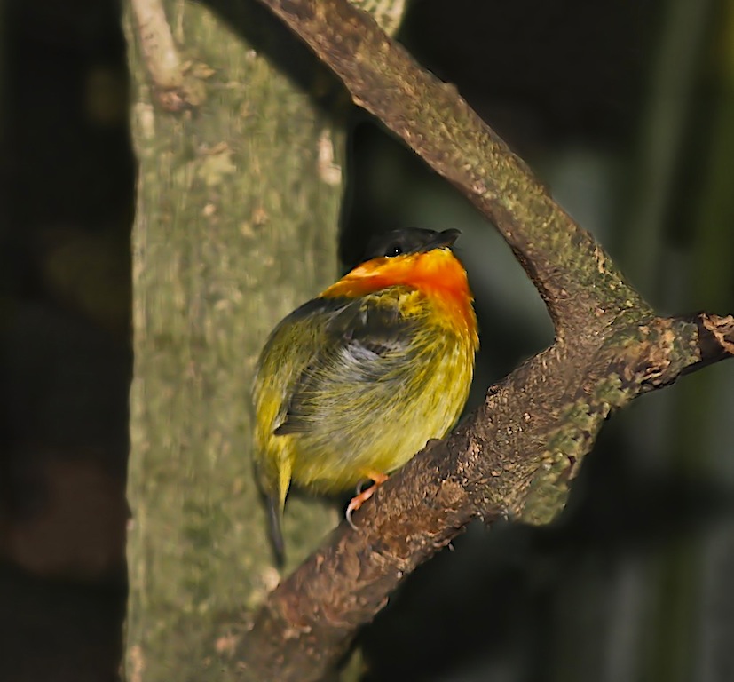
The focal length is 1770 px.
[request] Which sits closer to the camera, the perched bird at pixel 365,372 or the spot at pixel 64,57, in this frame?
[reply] perched bird at pixel 365,372
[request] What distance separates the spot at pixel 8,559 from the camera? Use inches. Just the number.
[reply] 23.0
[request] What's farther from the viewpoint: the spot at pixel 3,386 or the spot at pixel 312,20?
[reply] spot at pixel 3,386
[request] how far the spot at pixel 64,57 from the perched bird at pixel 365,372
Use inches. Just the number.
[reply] 8.7
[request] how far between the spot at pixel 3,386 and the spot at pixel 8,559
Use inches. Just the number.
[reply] 2.2
